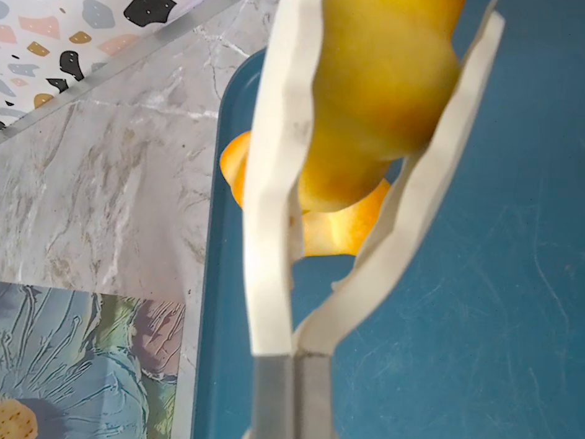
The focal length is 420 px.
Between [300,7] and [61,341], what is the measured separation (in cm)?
22.8

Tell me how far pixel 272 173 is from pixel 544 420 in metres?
0.158

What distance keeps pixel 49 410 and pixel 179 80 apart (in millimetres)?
265

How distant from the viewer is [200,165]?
13.20 inches

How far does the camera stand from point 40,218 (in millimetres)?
492

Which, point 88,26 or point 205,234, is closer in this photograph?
point 205,234

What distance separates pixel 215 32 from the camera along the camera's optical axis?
36.2cm

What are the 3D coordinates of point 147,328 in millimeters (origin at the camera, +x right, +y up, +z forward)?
(-101, -72, 283)

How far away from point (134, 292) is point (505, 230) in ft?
0.945

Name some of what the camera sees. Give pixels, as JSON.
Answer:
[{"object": "pale ridged bread", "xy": [387, 48]}]

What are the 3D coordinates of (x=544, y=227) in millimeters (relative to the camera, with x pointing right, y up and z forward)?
(107, -4, 177)

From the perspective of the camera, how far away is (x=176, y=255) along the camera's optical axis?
33.0 centimetres

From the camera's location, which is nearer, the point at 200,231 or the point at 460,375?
the point at 460,375

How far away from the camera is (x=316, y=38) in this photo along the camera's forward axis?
0.081 m

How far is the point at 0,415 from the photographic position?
20.2cm

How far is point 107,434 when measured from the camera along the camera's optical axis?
25.2 cm

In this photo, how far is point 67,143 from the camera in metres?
0.488

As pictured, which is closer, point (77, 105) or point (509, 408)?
point (509, 408)
